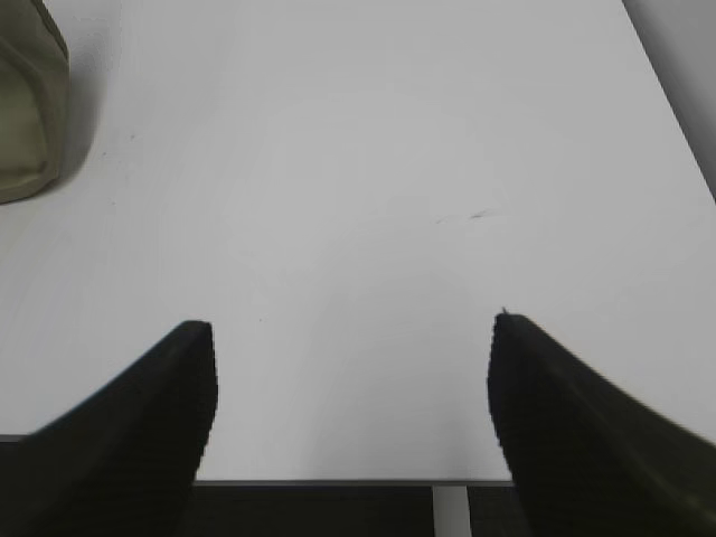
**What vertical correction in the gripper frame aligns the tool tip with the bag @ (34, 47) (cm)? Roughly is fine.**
Up: 5 cm

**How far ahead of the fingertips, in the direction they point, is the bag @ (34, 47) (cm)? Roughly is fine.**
Approx. 23 cm

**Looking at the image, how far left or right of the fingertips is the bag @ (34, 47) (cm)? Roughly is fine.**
Left: 17 cm

